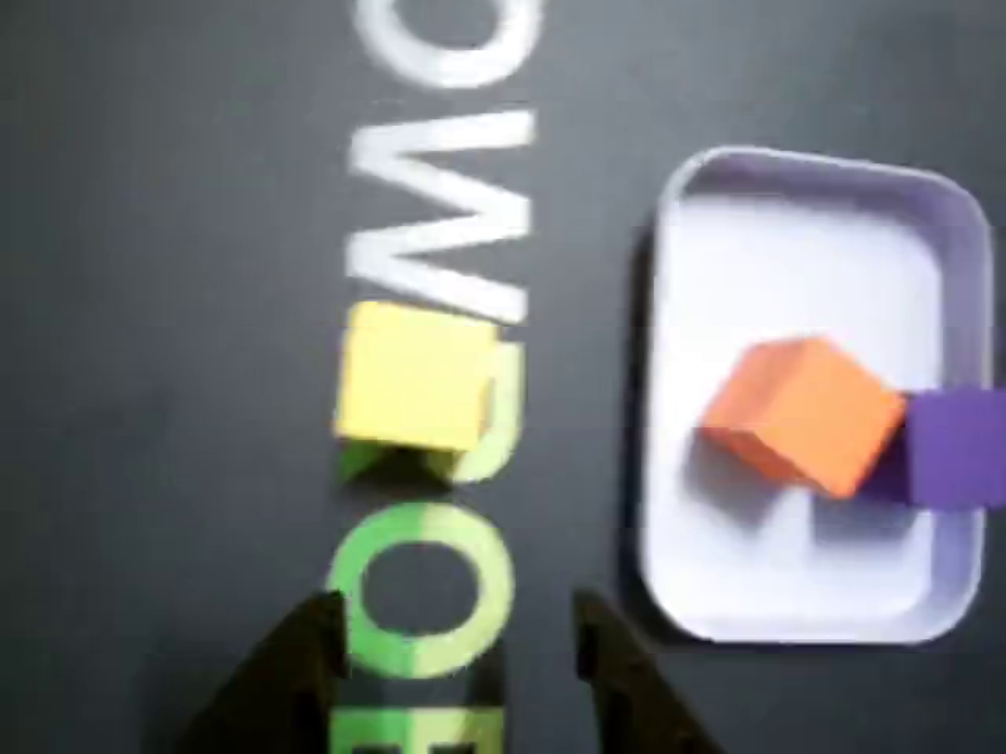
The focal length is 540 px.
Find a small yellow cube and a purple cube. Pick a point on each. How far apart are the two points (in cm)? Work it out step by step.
Small yellow cube: pixel (417, 365), depth ≈ 10.8 cm
Purple cube: pixel (945, 462), depth ≈ 12.4 cm
Gap in the image plane ≈ 12.0 cm
Depth gap = 12.4 - 10.8 = 1.6 cm
Straight-line distance = sqrt(gap in the image plane^2 + depth gap^2) = sqrt(12.0^2 + 1.6^2) = 12.1 cm
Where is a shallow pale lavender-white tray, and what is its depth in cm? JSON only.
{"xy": [780, 244], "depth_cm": 14.3}
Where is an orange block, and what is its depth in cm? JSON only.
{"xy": [802, 412], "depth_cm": 12.0}
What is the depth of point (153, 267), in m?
0.12
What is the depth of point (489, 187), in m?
0.14
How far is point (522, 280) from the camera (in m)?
0.14
